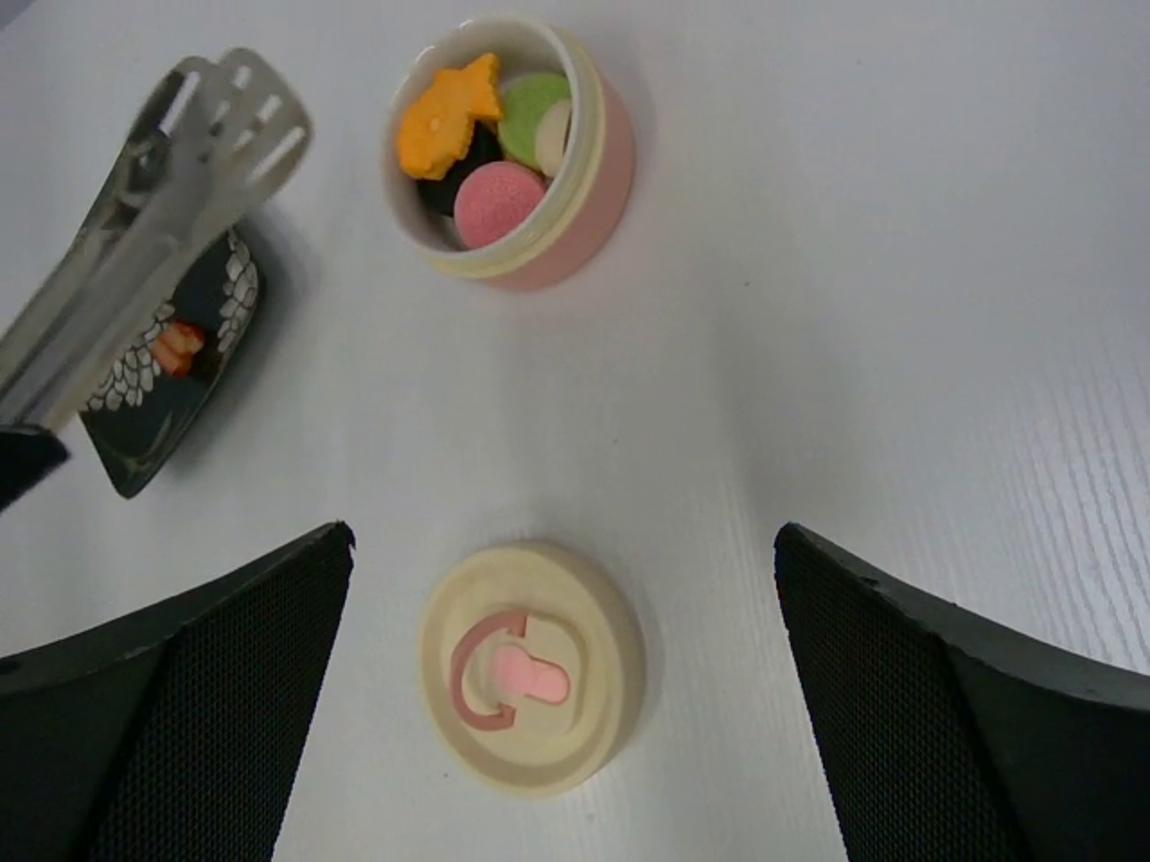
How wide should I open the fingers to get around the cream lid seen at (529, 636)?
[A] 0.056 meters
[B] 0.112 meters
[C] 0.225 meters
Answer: B
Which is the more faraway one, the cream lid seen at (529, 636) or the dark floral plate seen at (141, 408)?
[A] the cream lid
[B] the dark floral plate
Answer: B
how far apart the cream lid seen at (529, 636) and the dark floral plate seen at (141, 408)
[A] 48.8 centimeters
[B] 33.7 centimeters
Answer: B
